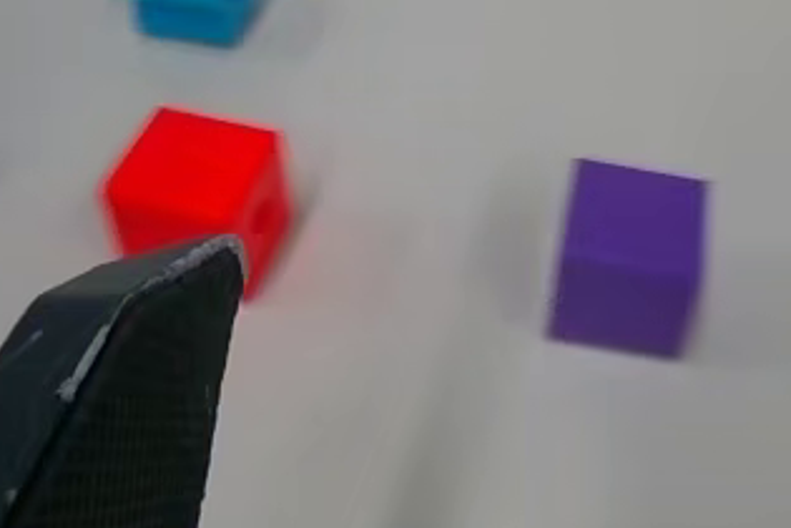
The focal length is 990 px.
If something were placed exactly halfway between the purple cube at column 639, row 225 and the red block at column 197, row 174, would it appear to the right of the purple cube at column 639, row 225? No
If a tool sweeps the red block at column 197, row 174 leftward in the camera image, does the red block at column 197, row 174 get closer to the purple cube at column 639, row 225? No
